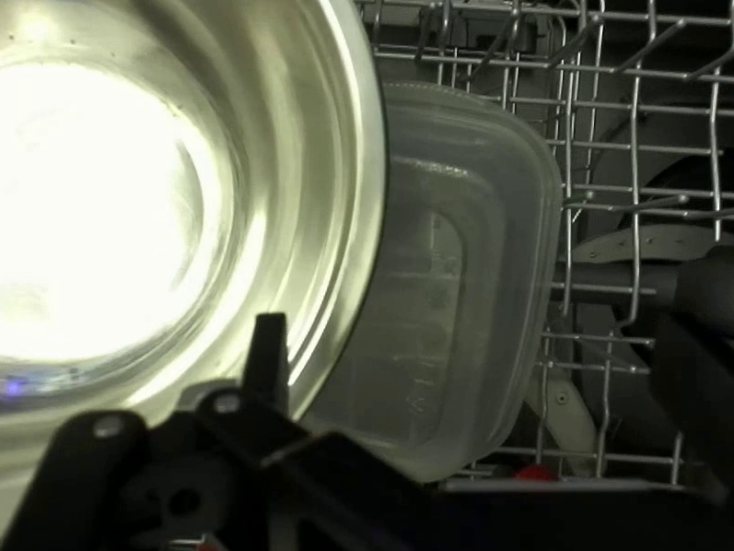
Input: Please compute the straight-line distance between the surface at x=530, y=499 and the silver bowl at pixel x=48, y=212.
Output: 271 mm
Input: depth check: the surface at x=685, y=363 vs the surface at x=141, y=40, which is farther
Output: the surface at x=141, y=40
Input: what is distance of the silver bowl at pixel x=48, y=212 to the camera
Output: 300 mm
